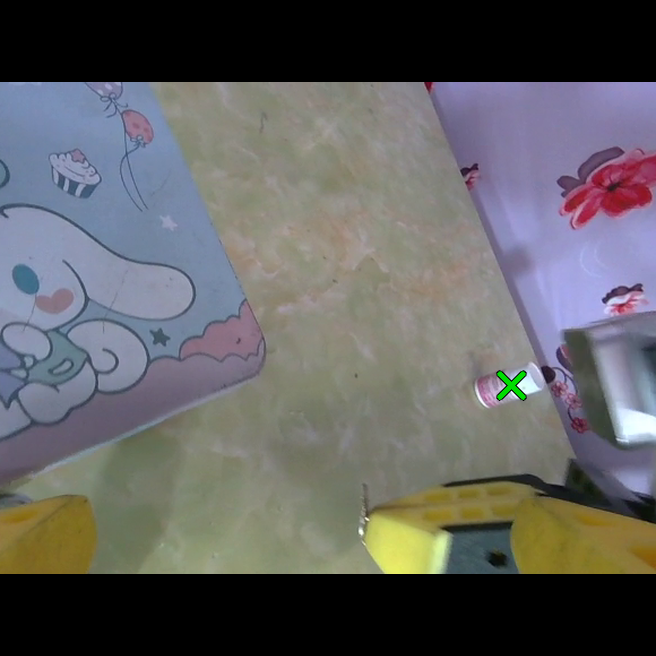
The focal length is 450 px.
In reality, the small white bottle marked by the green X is 2.7 centimeters wide.
